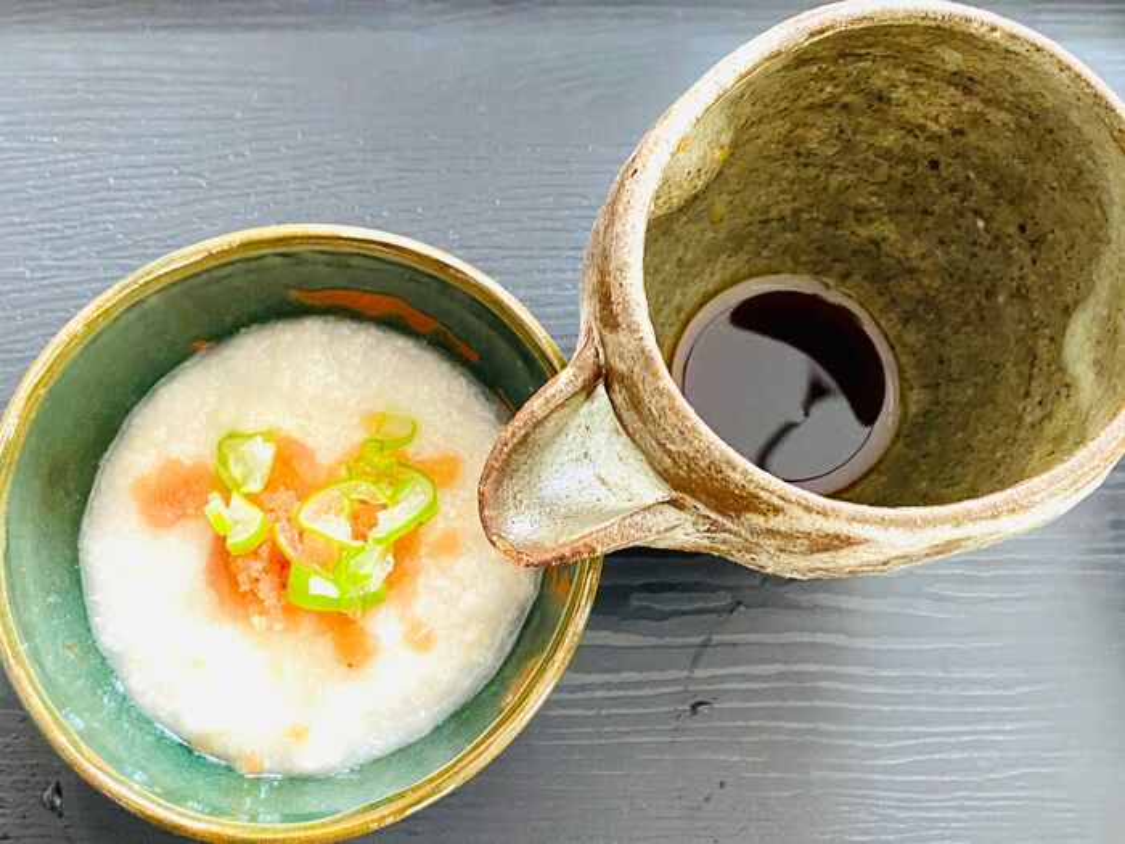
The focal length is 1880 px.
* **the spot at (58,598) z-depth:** 342 mm
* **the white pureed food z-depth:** 345 mm
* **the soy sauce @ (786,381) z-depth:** 359 mm
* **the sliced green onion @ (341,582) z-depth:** 341 mm
